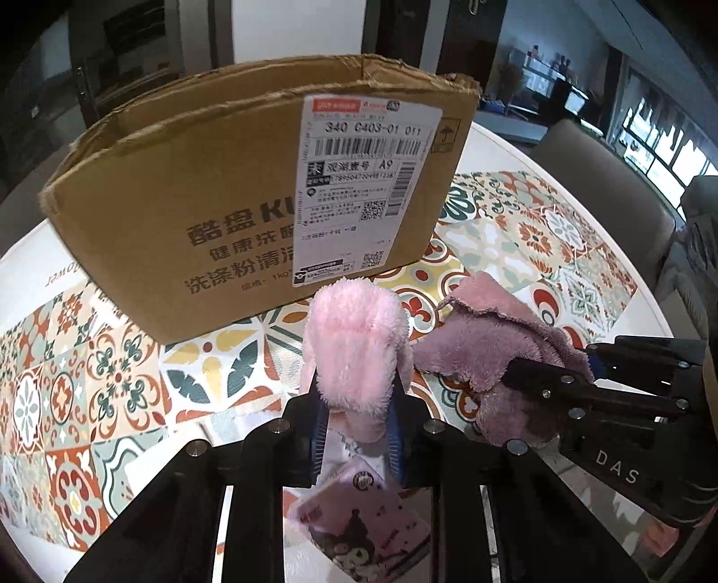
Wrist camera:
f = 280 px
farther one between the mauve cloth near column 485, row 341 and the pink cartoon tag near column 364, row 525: mauve cloth
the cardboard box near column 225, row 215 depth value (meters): 0.114
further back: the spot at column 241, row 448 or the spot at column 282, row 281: spot at column 282, row 281
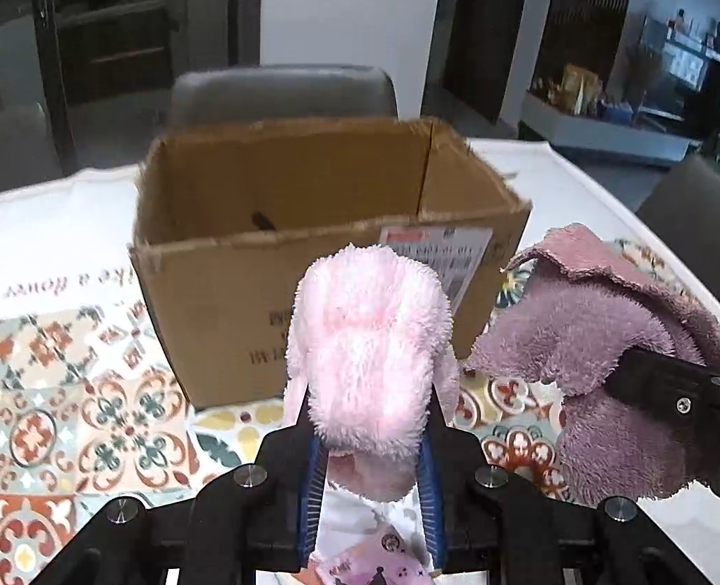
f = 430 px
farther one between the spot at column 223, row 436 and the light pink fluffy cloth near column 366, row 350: spot at column 223, row 436
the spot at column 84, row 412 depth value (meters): 0.276
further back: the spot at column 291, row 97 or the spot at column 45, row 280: spot at column 291, row 97
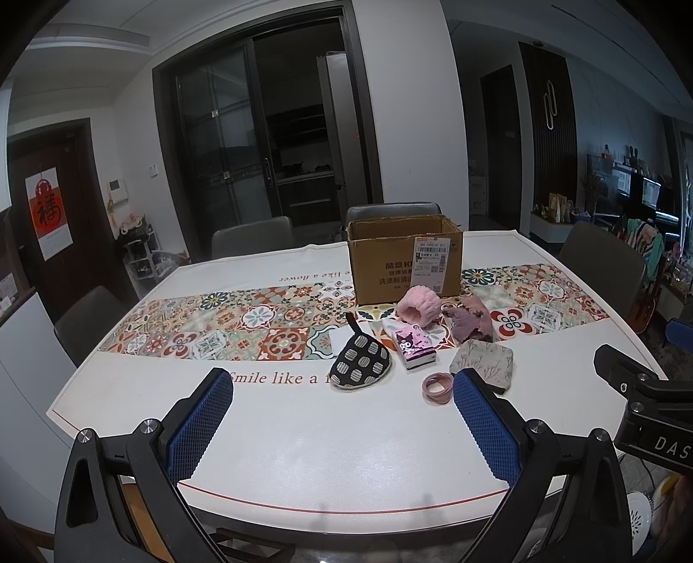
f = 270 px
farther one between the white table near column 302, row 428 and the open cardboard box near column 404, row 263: open cardboard box
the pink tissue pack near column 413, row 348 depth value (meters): 0.403
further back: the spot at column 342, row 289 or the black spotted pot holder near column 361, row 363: spot at column 342, row 289
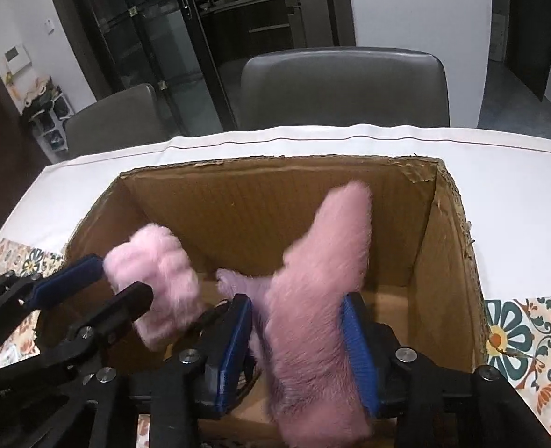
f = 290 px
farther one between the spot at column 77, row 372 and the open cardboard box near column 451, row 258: open cardboard box near column 451, row 258
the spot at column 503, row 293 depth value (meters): 0.209
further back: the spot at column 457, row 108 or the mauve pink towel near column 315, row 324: spot at column 457, row 108
